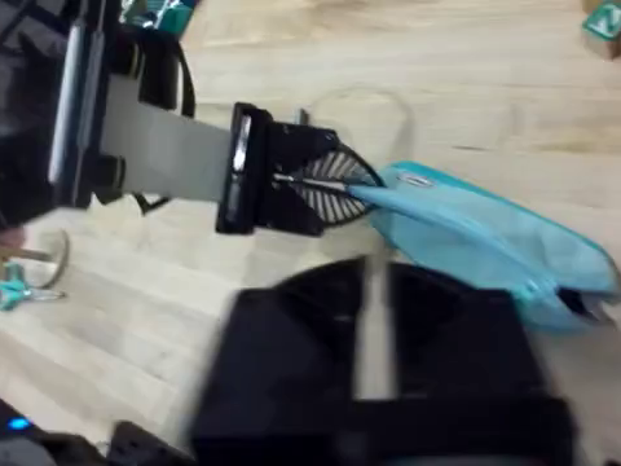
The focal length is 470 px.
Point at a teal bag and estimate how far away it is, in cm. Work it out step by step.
Position in the image: (461, 231)
Opposite edges: (369, 186), (588, 296)
Span in the image = sqrt((588 - 369)**2 + (296 - 186)**2) = 245 px
True span ~ 17.8 cm
Distance = focal length * true span / span in the image = 470 * 17.8 / 245 = 34.1 cm
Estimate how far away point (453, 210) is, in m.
0.345
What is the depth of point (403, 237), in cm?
41.5
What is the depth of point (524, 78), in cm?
44.1
